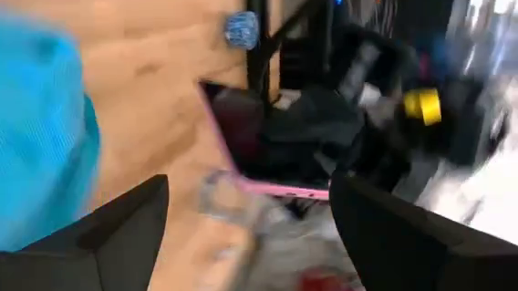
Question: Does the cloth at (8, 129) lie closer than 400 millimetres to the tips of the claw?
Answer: yep

